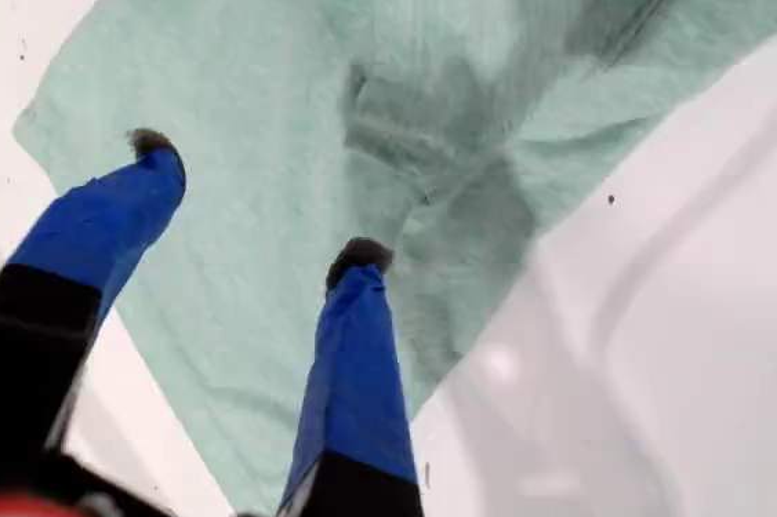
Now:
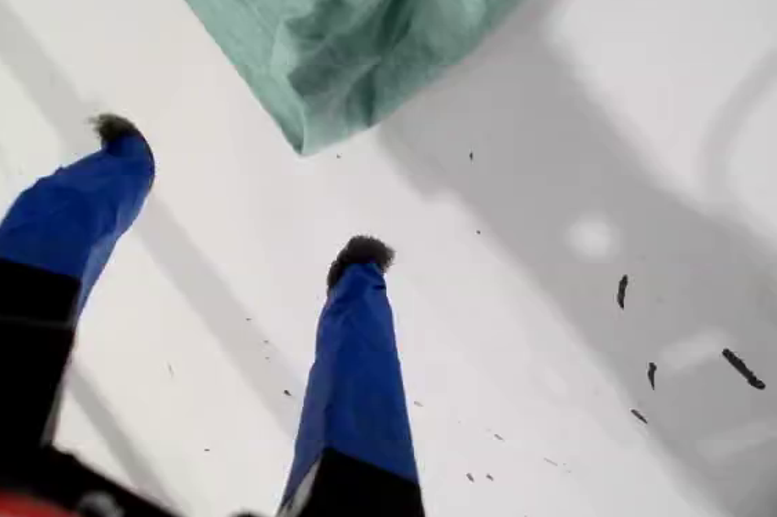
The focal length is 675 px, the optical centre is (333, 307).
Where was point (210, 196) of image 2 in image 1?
[129, 362]
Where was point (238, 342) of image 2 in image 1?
[147, 482]
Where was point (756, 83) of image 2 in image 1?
[485, 311]
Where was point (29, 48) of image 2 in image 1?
out of view
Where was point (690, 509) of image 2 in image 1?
out of view
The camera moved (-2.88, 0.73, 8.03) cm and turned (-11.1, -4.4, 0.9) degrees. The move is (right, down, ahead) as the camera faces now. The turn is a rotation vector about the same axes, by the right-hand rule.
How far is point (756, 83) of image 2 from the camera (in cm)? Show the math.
In image 1: (485, 311)
Lens distortion: small
Without the rotation = (485, 311) rotated by (11.1, 4.4, -0.9) degrees = (543, 174)
Shift in x = 543 - 756 = -213 px
Pixels from centre = 543 - 333 = 210 px
Depth = (focal length * move right - pixels from centre * move ahead) / shift = (675 * (-2.88) - 210 * 8.03) / (-213) = (-1944 - 1686.3) / (-213) = -3630.3 / (-213) = 17.0 cm
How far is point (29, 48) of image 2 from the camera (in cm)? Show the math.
In image 1: out of view, so can't triangulate
Estimated depth ≈ 31.3 cm
